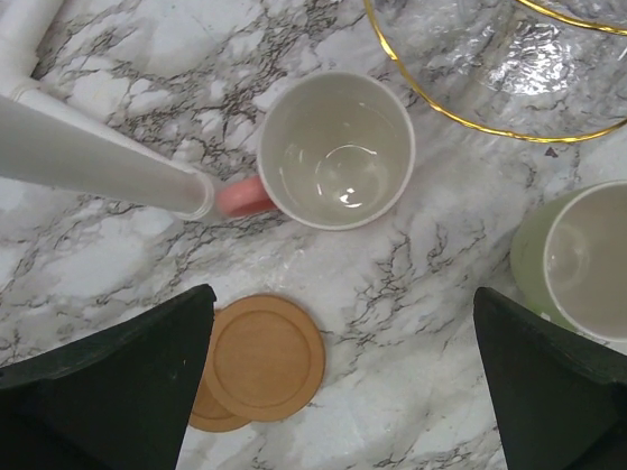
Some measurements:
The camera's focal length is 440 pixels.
<question>How much more must the gripper move forward for its fingers to be level with the pale-green mug at (609, 259)? Report lengths in cm. Leave out the unit.</question>
<answer>9.5</answer>
<question>Tell me if the pale-green mug at (609, 259) is further right than the fingers. (Y/N)</question>
<answer>Y.</answer>
